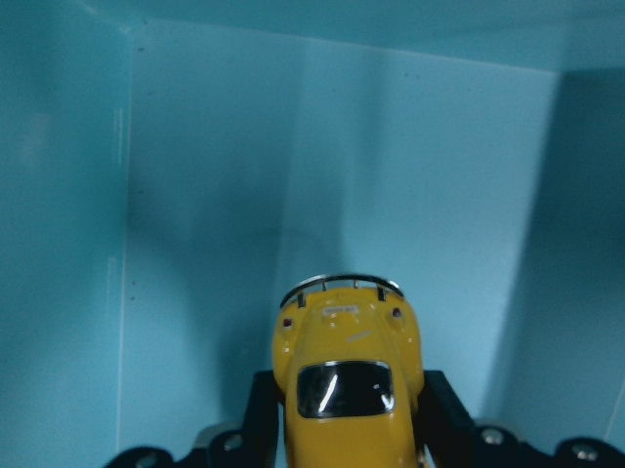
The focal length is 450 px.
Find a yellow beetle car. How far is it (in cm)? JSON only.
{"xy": [348, 370], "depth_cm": 12.2}
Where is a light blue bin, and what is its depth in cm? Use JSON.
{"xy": [205, 155], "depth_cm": 17.8}
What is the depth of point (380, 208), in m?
0.18
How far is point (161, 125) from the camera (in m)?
0.18
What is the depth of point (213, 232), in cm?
18.5
